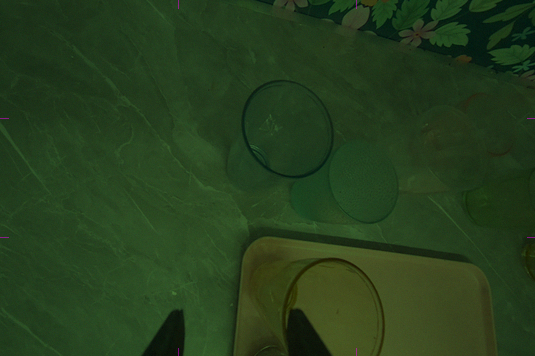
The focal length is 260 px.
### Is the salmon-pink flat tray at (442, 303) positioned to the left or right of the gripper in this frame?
Right

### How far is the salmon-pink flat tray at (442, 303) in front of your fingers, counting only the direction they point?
Approximately 191 millimeters

